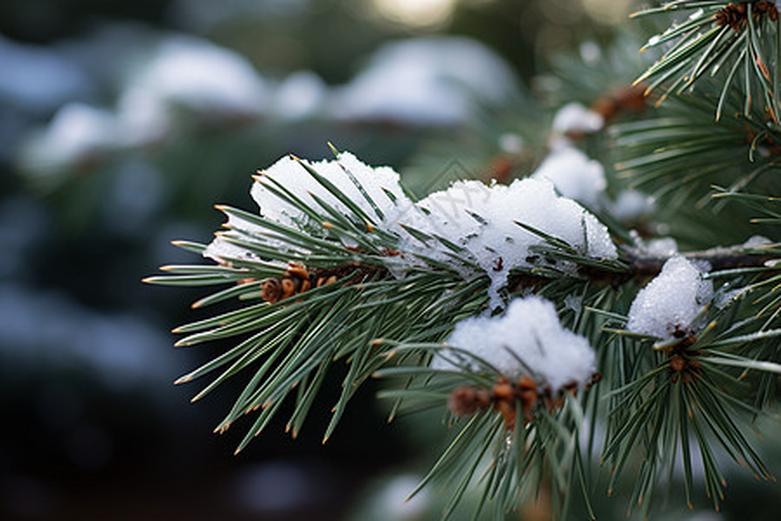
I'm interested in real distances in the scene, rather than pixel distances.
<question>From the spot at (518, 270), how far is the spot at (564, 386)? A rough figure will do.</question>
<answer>2 inches</answer>
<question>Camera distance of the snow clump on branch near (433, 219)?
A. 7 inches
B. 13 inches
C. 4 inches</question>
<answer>B</answer>
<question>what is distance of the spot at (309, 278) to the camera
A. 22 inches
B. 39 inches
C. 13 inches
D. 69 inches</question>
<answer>C</answer>
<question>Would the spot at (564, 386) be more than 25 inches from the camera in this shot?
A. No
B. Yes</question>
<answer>A</answer>
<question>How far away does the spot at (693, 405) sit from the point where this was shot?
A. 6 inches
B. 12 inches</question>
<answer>B</answer>
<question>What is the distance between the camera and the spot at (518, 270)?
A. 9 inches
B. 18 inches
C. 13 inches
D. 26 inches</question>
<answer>C</answer>
